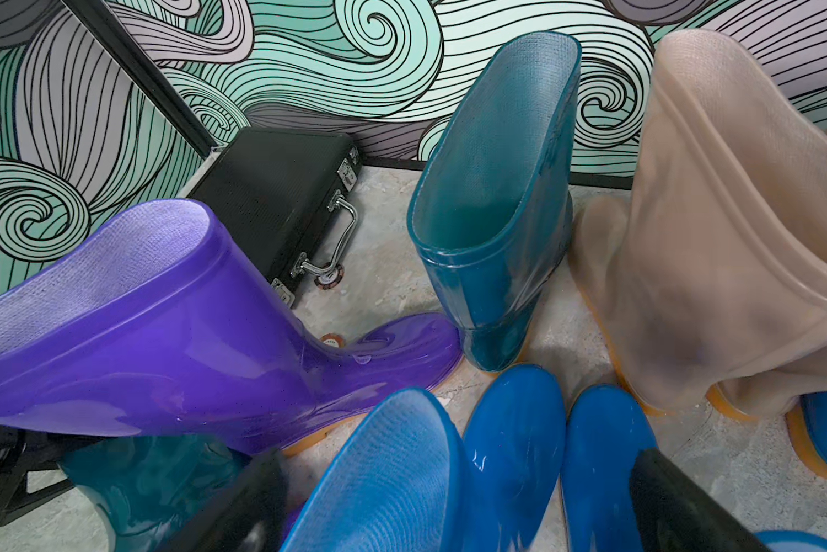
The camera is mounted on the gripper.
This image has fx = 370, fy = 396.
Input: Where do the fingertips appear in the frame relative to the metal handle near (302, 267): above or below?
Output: below
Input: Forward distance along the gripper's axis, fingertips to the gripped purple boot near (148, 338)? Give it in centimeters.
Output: ~9.3 cm
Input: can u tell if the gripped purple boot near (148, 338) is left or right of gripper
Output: left
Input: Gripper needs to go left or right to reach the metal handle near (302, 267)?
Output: left
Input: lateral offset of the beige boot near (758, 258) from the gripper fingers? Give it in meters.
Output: 0.128 m right
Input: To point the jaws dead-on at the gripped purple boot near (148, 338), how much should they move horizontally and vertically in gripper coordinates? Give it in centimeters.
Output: 16.1 cm left and 3.4 cm down
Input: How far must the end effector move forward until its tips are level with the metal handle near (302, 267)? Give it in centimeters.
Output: ~36.7 cm
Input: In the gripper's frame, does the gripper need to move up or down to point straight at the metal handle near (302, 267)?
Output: down
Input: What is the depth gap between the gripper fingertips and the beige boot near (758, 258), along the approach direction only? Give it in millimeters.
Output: ~79 mm
